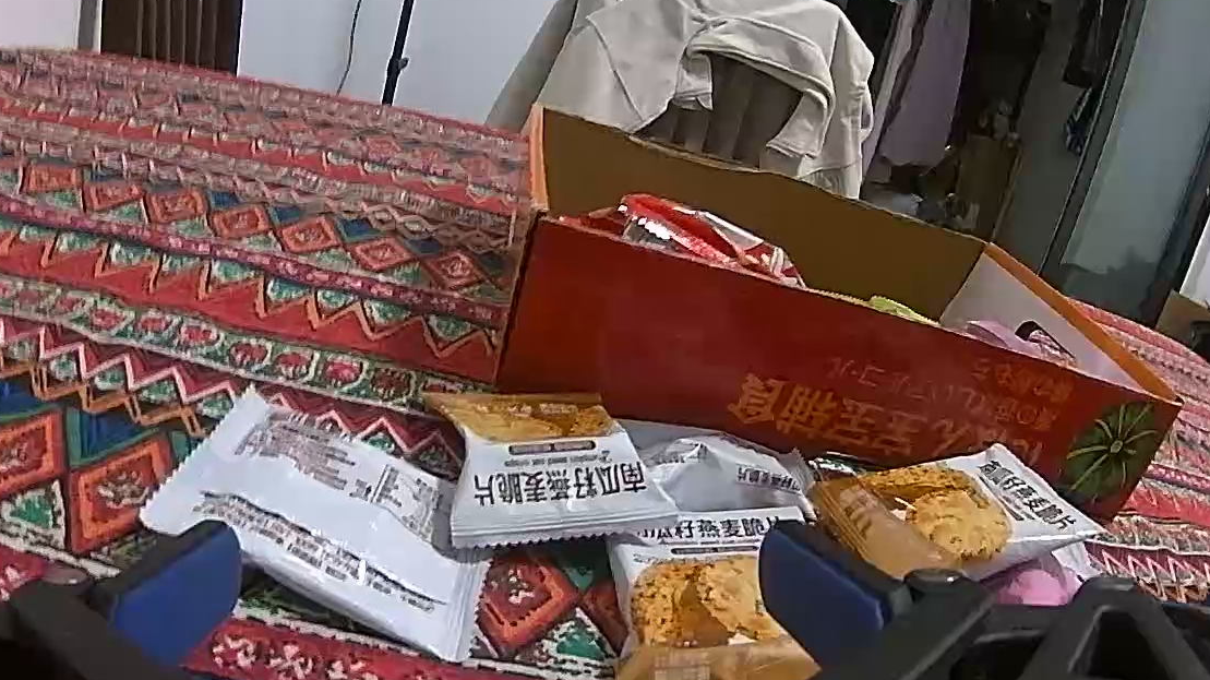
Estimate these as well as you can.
Prompt: Where along the depth axis is the box at pixel <669, 335>, counting from the camera in millimetres?
Response: 281 millimeters

Prompt: longest dimension the white packet at pixel <335, 517>
In millimetres, please.
Response: 84 millimeters

